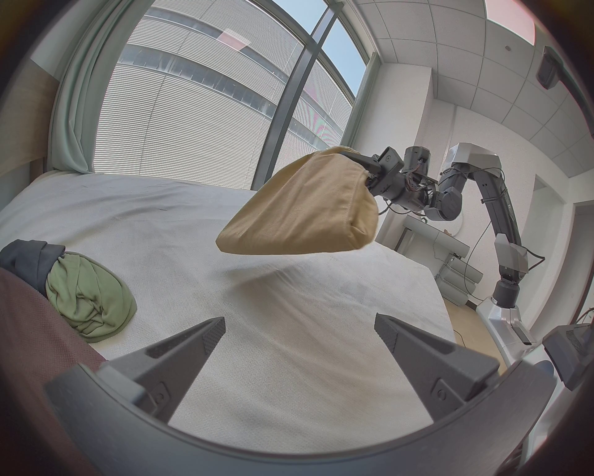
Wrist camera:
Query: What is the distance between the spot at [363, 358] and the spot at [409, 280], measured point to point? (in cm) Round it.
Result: 52 cm
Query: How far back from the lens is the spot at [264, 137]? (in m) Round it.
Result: 1.28 m
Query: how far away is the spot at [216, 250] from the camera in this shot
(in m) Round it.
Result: 0.33 m
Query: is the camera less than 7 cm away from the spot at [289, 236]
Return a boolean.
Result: False
